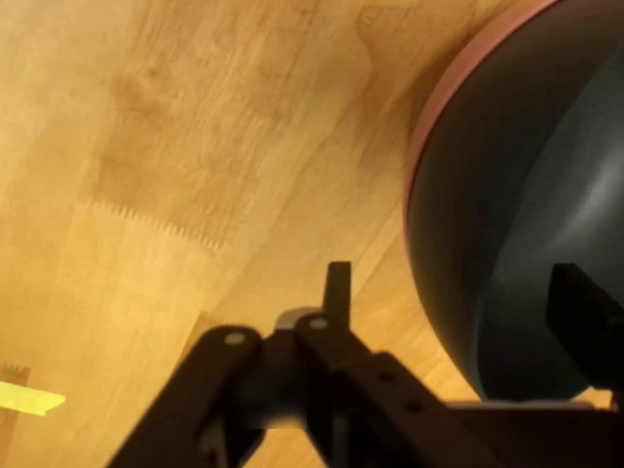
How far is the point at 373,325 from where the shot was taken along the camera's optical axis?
31.3 centimetres

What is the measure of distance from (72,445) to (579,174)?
370 mm

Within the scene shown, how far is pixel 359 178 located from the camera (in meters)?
0.257

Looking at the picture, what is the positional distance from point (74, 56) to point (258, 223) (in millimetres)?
110

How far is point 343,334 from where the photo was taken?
0.385 feet

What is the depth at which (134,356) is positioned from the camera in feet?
1.063

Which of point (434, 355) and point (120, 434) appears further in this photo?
point (120, 434)

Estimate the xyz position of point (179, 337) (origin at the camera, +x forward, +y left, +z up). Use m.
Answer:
(0.316, 0.079, -0.062)

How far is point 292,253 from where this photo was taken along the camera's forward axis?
0.282 metres

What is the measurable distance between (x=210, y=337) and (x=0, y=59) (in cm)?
18.1

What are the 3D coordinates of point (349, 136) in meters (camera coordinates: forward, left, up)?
(0.244, -0.018, 0.047)

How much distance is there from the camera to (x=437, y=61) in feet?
0.737

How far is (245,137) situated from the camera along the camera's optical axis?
0.804 feet

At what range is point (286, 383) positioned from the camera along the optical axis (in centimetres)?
11.6

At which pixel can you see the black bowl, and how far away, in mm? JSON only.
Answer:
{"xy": [613, 169], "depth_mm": 243}

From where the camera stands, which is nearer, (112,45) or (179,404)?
(179,404)

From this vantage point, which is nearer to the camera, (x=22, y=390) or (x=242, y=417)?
(x=242, y=417)

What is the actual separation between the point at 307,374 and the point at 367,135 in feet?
0.506
